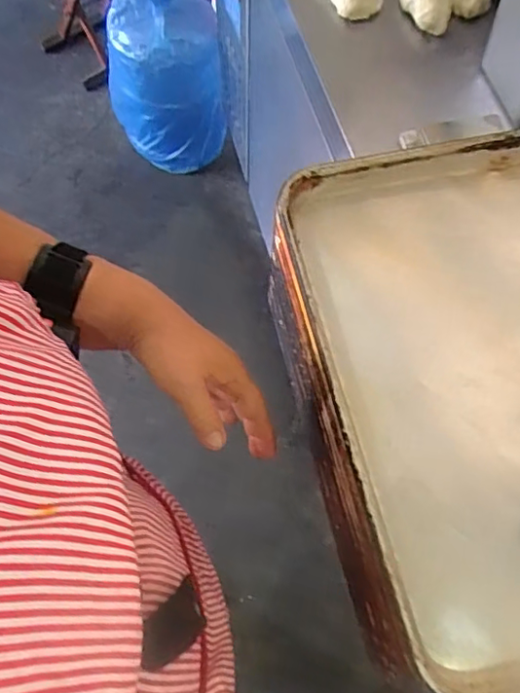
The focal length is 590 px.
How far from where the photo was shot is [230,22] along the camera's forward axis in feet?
3.962

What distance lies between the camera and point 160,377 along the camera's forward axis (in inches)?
16.32

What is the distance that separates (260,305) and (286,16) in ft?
2.654

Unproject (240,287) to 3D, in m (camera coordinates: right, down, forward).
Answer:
(-0.054, -0.160, 1.629)

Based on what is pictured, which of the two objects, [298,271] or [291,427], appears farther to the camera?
[291,427]

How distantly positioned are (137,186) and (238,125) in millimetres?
393

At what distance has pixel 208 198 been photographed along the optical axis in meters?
1.644

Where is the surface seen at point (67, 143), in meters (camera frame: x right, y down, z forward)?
(-0.539, -0.569, 1.696)

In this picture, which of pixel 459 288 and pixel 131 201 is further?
pixel 131 201

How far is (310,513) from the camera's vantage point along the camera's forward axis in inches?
51.05

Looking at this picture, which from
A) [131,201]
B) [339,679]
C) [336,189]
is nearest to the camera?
[336,189]

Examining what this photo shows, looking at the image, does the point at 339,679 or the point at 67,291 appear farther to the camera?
the point at 339,679

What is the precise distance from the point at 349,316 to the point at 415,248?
9.5 cm

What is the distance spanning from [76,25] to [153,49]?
576mm

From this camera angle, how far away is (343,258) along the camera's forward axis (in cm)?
50.2

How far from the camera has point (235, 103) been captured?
1.391m

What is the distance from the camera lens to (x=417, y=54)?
80.6 centimetres

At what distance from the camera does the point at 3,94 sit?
5.984 feet

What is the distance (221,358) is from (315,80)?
596 millimetres

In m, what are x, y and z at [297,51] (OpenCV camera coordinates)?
(0.055, -0.425, 0.869)

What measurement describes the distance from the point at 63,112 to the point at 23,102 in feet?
0.472

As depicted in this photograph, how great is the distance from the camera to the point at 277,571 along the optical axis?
1248 mm

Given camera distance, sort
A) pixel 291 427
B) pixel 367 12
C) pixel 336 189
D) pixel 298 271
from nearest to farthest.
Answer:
1. pixel 298 271
2. pixel 336 189
3. pixel 367 12
4. pixel 291 427
